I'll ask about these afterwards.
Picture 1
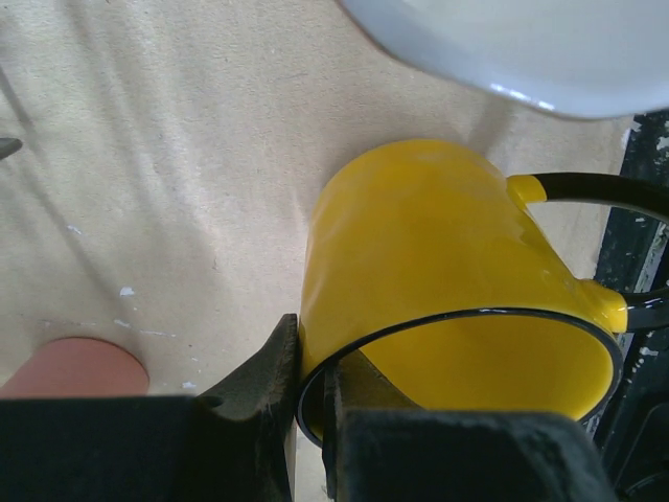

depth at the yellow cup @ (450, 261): 0.098 meters
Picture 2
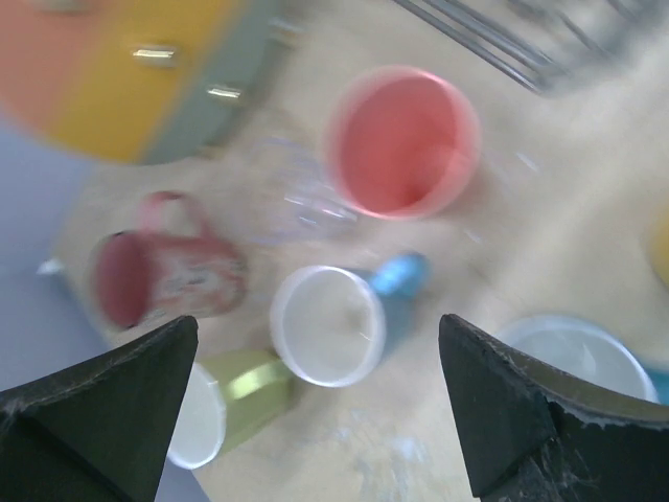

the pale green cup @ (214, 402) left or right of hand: Left
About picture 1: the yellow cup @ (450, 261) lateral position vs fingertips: 0.035 meters to the right
